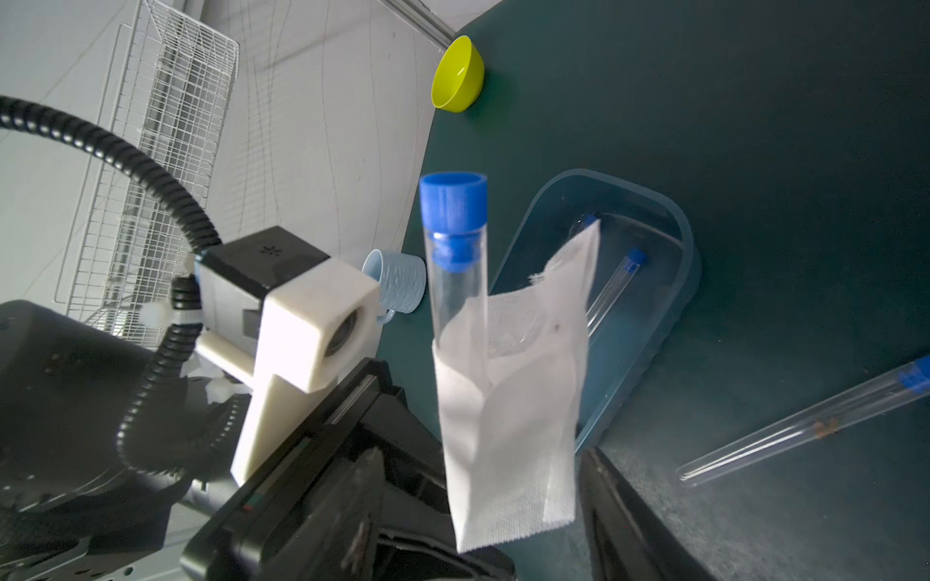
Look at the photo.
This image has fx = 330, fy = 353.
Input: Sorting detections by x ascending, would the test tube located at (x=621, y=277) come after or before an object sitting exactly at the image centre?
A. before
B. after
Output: B
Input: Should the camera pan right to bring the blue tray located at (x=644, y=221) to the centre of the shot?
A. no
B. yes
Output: B
